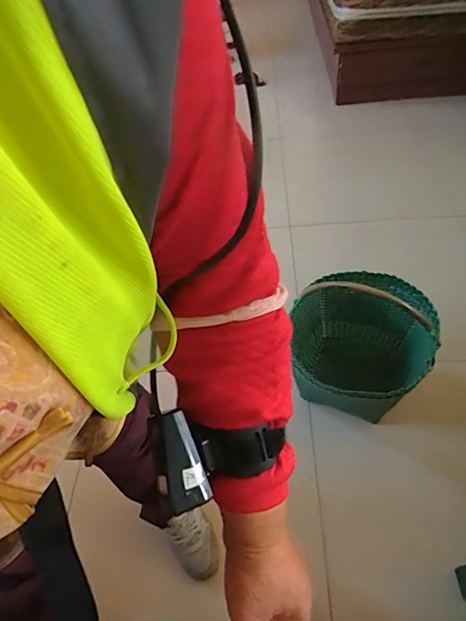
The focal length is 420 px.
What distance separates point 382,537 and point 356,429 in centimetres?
25.5

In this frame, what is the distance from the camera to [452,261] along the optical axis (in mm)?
1277

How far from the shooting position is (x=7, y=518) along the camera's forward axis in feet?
0.614

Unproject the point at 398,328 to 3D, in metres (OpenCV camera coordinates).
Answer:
(0.427, 0.047, 1.094)

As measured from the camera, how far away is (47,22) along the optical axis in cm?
10.9

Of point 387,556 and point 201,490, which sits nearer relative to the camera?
point 201,490

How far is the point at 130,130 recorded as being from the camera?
14.4 cm

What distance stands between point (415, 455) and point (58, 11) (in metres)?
1.155

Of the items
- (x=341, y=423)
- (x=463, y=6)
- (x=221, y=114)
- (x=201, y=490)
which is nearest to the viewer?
(x=221, y=114)

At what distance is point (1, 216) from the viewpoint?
0.425 ft

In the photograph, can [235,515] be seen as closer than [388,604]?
Yes

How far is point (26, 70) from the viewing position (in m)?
0.116

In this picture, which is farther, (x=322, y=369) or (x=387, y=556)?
(x=322, y=369)

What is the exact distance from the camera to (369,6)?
1755 millimetres

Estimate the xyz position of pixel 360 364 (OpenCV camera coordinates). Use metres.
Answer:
(0.362, 0.154, 1.201)

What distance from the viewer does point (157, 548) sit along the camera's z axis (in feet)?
3.039

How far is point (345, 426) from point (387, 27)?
1745 mm

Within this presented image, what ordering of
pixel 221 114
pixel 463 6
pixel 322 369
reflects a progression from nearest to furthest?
pixel 221 114 → pixel 322 369 → pixel 463 6

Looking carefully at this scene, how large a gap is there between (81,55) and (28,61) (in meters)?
0.015

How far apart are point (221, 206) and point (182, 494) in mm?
199

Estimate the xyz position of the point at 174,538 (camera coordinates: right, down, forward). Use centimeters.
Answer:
(-12.3, 48.1, 89.7)

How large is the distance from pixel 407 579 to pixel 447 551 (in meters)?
0.106

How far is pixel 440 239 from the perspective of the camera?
1337mm
